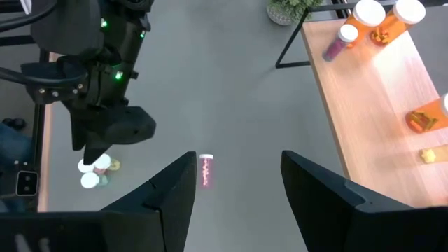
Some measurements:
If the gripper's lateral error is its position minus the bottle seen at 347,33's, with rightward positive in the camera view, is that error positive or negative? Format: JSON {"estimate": "negative"}
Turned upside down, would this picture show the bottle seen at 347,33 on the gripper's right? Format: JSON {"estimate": "no"}
